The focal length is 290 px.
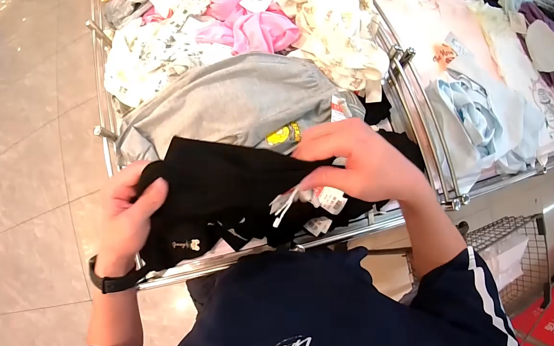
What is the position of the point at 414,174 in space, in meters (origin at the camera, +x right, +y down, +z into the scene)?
(0.141, -0.004, 0.277)

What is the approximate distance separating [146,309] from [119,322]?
1.356 m

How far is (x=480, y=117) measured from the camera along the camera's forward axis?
24.08 inches

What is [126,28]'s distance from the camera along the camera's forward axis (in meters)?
0.691

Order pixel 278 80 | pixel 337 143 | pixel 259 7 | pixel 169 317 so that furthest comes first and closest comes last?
pixel 169 317
pixel 259 7
pixel 278 80
pixel 337 143

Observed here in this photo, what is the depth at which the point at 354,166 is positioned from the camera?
273mm

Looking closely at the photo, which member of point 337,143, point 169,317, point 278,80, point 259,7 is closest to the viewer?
point 337,143

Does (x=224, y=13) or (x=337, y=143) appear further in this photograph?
(x=224, y=13)

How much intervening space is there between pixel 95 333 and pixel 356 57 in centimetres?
71.0

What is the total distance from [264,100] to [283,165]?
0.358 m

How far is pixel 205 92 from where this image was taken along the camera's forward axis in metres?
0.593

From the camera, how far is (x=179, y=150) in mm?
251

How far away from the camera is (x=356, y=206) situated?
61.1 centimetres

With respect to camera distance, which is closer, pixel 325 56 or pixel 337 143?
pixel 337 143

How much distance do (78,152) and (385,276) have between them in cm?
200.7

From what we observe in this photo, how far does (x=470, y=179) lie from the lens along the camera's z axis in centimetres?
68.1

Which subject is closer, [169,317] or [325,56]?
[325,56]

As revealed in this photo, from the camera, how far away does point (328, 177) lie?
0.954 ft

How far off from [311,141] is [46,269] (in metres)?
1.848

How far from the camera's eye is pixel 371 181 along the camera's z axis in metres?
0.264

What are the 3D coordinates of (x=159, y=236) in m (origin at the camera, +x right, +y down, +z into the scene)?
(-0.282, 0.149, 0.651)

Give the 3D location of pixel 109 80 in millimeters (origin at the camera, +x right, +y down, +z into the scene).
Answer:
(-422, -265, 659)

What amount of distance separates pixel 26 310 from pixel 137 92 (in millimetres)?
1855
